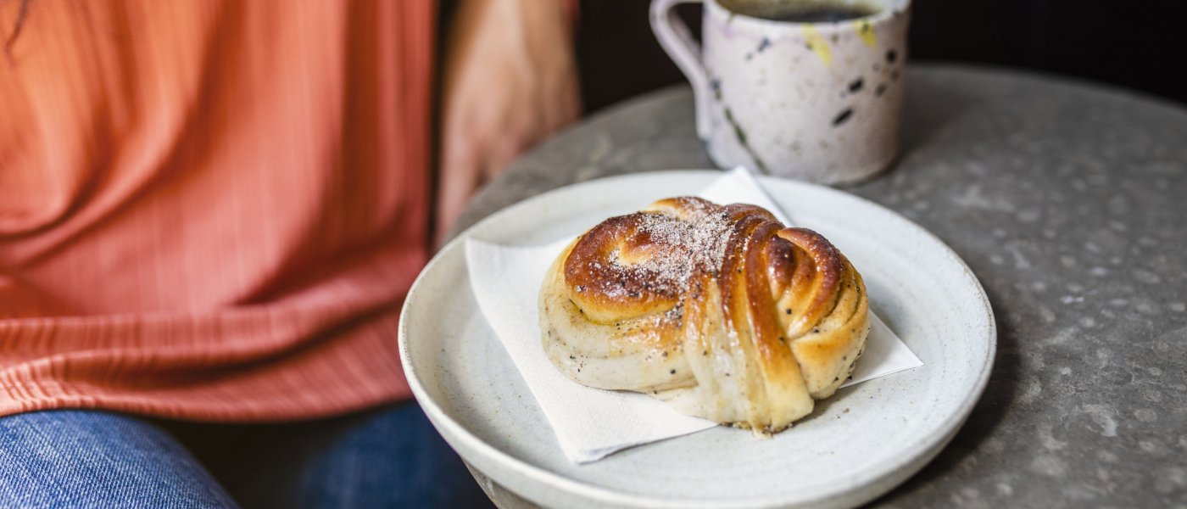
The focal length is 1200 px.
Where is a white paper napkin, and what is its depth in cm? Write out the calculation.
Location: (597, 407)
Edge pixels: (501, 339), (917, 357)
Size in the image = √((917 − 501)² + (357 − 339)²) = 416 px
True size ≈ 15.3 cm
Distance from the camera = focal length × true size ÷ size in the image = 1200 × 15.3 ÷ 416 = 44.1 cm
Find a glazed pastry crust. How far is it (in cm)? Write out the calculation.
Location: (706, 311)
Edge pixels: (540, 292), (868, 330)
Size in the image = √((868 − 540)² + (330 − 292)²) = 330 px
True size ≈ 11.4 cm
Distance from the camera = focal length × true size ÷ size in the image = 1200 × 11.4 ÷ 330 = 41.5 cm
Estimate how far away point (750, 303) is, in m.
0.409
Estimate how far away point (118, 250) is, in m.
0.580
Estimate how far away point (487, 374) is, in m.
0.448
